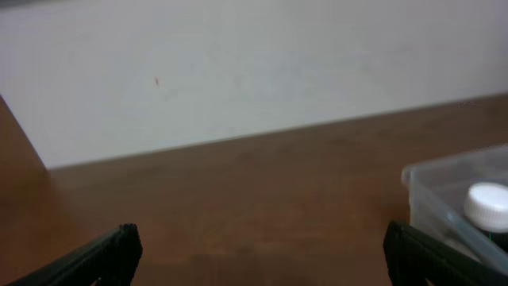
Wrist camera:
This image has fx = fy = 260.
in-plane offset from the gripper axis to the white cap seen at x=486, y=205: Right: 16cm / down: 5cm
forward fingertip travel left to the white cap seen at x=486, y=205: 7cm
